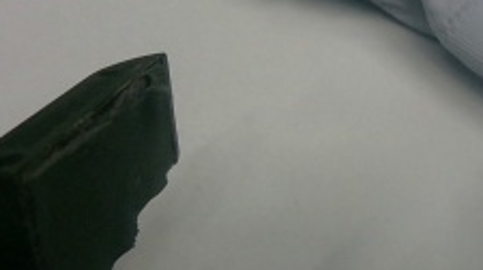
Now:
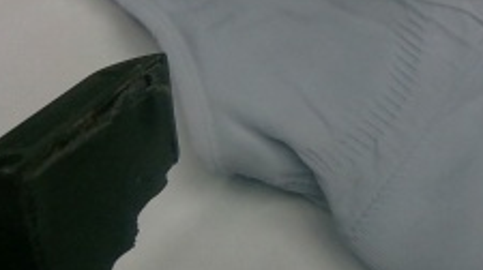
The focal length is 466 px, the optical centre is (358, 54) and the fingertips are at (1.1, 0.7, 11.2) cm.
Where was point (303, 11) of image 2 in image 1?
out of view
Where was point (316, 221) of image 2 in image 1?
[397, 35]
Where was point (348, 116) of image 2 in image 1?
out of view
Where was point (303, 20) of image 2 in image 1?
out of view
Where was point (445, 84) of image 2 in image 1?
out of view
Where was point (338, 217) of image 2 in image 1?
[433, 9]
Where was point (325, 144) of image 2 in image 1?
out of view
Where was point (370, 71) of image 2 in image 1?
out of view
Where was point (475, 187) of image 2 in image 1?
out of view
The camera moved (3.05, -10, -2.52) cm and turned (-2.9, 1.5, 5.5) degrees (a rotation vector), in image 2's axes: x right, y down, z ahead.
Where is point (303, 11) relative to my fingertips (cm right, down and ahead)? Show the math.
In image 1: out of view, so can't triangulate
Estimated depth ≈ 27.0 cm
Right of the camera = (x − centre x) × depth / focal length = (303 − 358) × 27.0 / 466 = -3.2 cm
Down from the camera = (y − centre y) × depth / focal length = (11 − 54) × 27.0 / 466 = -2.5 cm
From the fingertips = (right, down, depth) − fingertips = (-3.2, -2.5, 27.0) − (1.1, 0.7, 11.2) = (-4.3, -3.2, 15.8) cm
Would the fingertips close on that exact spot? no
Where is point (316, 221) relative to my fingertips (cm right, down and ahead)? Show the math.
In image 1: (397, 35)
Lens distortion: small
Corrected for the turn = (397, 35) rotated by (2.9, -1.5, -5.5) degrees = (382, 8)
Parallax in y = 8 − 221 = -213 px
Pixels from centre = 8 − 54 = -46 px
Depth = (focal length × move down − pixels from centre × move ahead) / parallax = (466 × (-10) − (-46) × (-2.52)) / (-213) = (-4660 − 115.92) / (-213) = -4775.92 / (-213) = 22.4 cm
Right of the camera = (x − centre x) × depth / focal length = (316 − 358) × 22.4 / 466 = -2.0 cm
Down from the camera = (y − centre y) × depth / focal length = (221 − 54) × 22.4 / 466 = 8.0 cm
From the fingertips = (right, down, depth) − fingertips = (-2.0, 8.0, 22.4) − (1.1, 0.7, 11.2) = (-3.1, 7.3, 11.2) cm
Would the fingertips close on that exact spot? no
